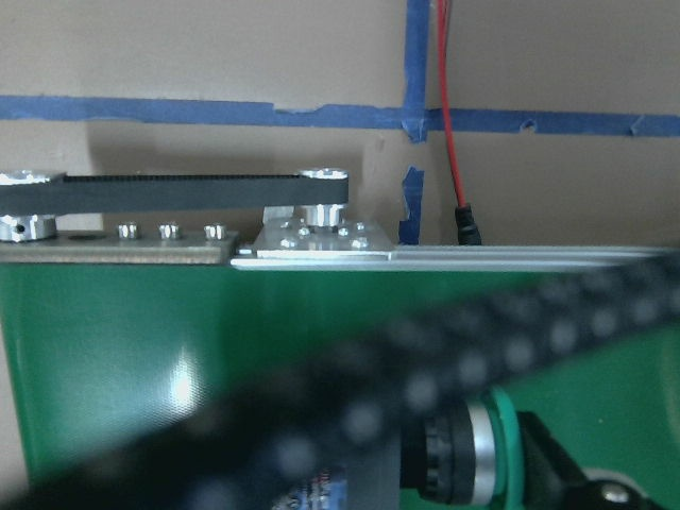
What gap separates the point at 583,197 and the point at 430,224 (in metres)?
0.07

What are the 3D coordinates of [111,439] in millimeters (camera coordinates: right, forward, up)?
(-83, 176, -65)

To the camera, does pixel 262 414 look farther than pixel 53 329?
No

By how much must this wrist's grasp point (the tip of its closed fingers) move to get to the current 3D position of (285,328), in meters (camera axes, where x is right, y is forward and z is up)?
(-0.032, 0.010, 0.033)

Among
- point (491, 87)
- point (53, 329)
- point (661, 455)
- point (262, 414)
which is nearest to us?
point (262, 414)

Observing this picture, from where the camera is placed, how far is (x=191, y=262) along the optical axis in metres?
0.16

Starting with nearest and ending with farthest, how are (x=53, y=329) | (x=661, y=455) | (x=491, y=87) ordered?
(x=53, y=329)
(x=661, y=455)
(x=491, y=87)

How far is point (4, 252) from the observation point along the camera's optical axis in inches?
6.19

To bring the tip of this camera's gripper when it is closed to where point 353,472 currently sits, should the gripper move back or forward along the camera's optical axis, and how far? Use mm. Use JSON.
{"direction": "back", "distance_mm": 21}

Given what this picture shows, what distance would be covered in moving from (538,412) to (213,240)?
0.434ft

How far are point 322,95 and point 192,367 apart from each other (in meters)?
0.13

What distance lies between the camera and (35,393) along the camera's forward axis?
0.557ft

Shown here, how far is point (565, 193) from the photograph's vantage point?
235 mm

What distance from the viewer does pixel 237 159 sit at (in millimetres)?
221

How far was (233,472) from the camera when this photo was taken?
4.88 inches

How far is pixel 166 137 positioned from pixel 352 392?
0.469 ft

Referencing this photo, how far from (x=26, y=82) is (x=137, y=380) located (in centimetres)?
13.8

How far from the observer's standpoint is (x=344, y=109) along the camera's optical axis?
21.9cm

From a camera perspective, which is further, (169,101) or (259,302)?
(169,101)

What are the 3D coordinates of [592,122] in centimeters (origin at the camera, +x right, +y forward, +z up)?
(11.5, 22.7, 6.2)

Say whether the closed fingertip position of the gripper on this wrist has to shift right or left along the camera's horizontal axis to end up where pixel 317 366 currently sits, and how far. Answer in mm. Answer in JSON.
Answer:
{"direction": "left", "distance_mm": 21}

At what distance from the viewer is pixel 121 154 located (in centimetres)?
21.8

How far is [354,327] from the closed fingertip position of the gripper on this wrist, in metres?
0.04

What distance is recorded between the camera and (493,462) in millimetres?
137

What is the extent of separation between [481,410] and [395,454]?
0.03 m

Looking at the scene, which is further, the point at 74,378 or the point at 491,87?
the point at 491,87

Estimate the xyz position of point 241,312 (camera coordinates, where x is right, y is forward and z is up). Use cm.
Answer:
(-3.4, 16.8, -1.9)
